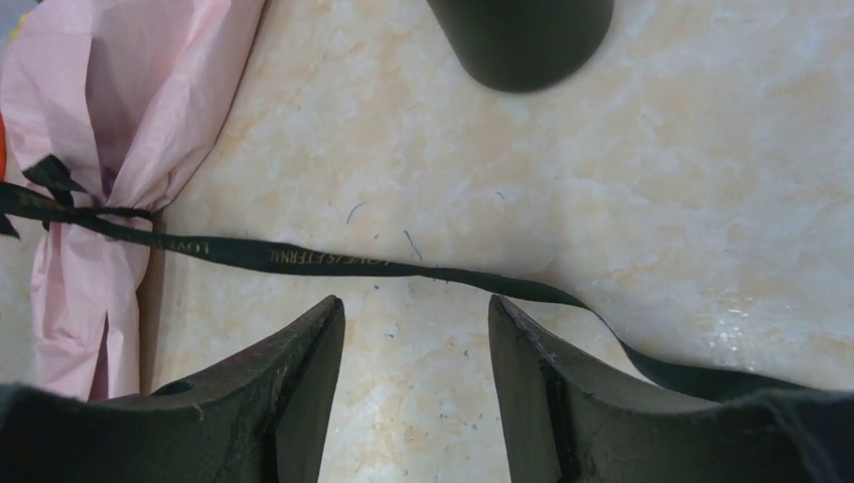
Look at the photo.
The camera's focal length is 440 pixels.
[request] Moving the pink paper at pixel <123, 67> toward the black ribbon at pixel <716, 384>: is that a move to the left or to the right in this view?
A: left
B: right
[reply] B: right
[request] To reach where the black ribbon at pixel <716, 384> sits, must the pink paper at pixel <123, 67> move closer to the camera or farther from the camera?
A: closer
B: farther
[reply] A: closer
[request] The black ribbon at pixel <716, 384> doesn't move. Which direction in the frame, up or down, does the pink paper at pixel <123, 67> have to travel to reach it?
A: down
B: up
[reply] A: down
